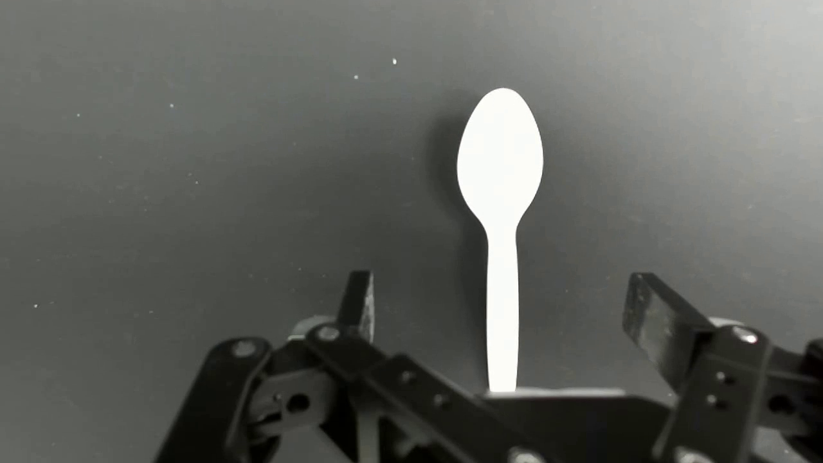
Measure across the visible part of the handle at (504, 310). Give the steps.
True size ≈ 1.4 cm
Edge pixels: (487, 310), (518, 310)
Apparent size = 518 - 487 = 31 px
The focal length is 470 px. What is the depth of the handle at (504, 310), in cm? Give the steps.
Depth = focal length · true size / apparent size = 470 · 1.4 / 31 = 21.2 cm
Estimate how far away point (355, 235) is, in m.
0.197
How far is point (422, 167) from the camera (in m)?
0.188
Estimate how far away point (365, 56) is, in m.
0.175
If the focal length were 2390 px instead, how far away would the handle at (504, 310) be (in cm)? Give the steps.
Depth = focal length · true size / apparent size = 2390 · 1.4 / 31 = 107.9 cm
